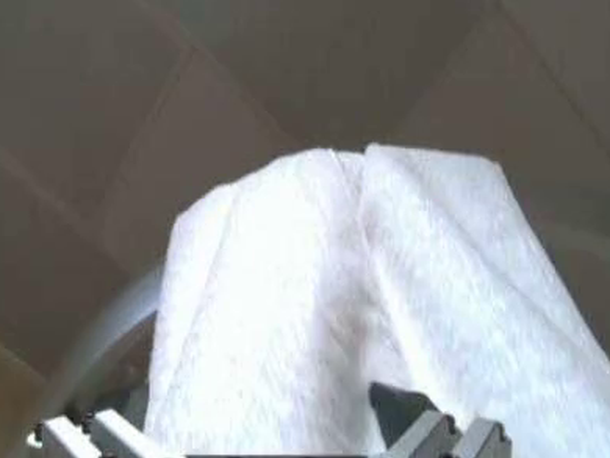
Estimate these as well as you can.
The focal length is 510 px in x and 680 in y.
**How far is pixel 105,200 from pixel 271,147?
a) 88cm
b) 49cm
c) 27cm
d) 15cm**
c

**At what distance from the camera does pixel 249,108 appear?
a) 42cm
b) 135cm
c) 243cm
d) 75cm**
d

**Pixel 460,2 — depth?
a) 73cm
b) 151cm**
a

